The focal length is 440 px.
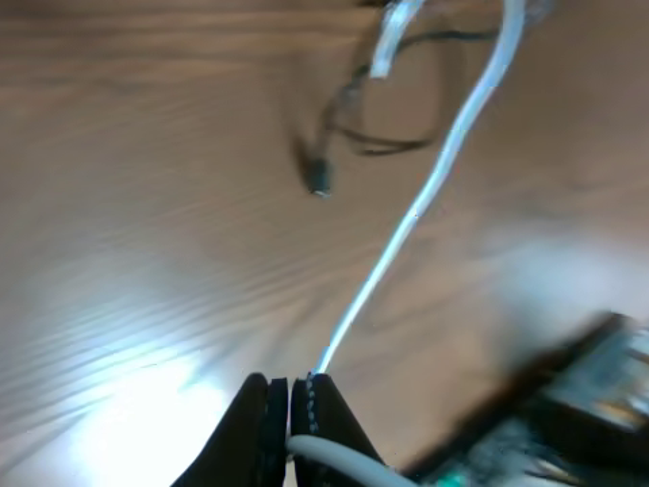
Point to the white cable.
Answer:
(434, 181)

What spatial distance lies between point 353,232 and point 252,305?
104mm

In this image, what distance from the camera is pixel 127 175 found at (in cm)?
27.1

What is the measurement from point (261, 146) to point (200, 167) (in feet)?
0.158

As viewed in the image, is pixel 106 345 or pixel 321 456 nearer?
pixel 321 456

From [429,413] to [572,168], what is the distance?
0.319 metres

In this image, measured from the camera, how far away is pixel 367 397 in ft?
1.287

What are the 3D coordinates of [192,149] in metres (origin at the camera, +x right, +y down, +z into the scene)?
(-0.090, -0.064, 0.291)

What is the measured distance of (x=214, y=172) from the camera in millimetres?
300

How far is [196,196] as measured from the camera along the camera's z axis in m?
0.295

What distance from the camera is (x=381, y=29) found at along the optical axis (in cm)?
36.4

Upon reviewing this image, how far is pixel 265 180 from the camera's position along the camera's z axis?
32.2cm

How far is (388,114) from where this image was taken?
37.6 centimetres

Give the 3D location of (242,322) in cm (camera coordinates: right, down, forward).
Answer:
(-6.1, 5.9, 32.3)

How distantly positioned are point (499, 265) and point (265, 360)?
270mm

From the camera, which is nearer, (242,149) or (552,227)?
(242,149)

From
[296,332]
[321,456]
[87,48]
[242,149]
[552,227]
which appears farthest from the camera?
[552,227]

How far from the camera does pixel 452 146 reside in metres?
0.417
